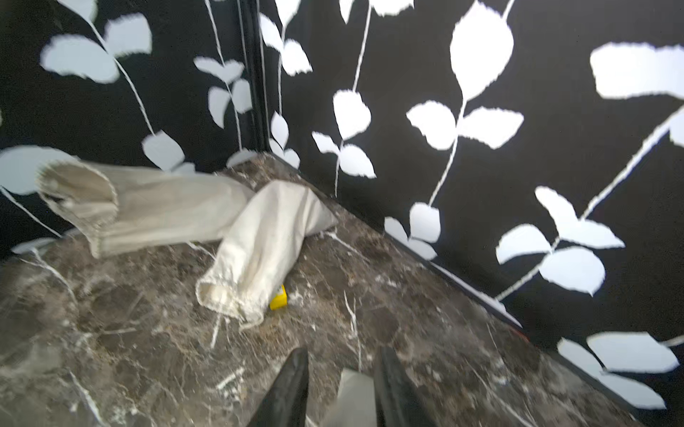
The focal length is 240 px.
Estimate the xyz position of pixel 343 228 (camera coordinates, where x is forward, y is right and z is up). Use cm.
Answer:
(56.6, 1.2, -2.1)

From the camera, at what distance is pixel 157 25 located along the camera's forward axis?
1.491ft

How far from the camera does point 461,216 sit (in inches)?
18.16

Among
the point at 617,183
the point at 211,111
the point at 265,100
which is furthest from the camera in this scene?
the point at 265,100

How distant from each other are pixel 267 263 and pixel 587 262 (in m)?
0.499

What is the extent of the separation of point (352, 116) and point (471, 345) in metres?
0.472

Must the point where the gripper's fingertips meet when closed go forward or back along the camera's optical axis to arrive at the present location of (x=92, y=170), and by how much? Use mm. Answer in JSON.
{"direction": "forward", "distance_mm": 167}

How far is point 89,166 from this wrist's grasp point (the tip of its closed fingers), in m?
0.340

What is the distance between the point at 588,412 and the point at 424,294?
0.282m

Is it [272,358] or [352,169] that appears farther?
[352,169]

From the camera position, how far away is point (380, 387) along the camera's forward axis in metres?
0.079

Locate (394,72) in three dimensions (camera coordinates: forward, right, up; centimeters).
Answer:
(41.8, 9.7, 24.1)

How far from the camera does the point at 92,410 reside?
301 millimetres

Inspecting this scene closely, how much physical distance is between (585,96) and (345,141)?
15.53 inches

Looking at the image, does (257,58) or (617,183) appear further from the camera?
(257,58)

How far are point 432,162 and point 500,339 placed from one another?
0.325 meters

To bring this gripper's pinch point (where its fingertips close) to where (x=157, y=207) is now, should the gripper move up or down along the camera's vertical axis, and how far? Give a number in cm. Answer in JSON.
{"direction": "up", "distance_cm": 6.7}

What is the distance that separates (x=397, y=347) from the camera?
40.1 cm

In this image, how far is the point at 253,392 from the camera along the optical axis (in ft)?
1.102

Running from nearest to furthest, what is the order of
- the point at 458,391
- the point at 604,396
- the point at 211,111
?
the point at 458,391 → the point at 604,396 → the point at 211,111

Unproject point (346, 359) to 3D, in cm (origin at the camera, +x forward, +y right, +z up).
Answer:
(37.9, 1.3, -20.7)

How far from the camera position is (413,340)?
0.413 m

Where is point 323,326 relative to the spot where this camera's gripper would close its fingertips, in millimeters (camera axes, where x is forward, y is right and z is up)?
(315, -26, -120)

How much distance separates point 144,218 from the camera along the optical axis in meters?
0.330

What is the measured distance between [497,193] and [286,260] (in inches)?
14.65

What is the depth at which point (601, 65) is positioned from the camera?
0.269 meters

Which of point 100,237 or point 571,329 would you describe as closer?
point 100,237
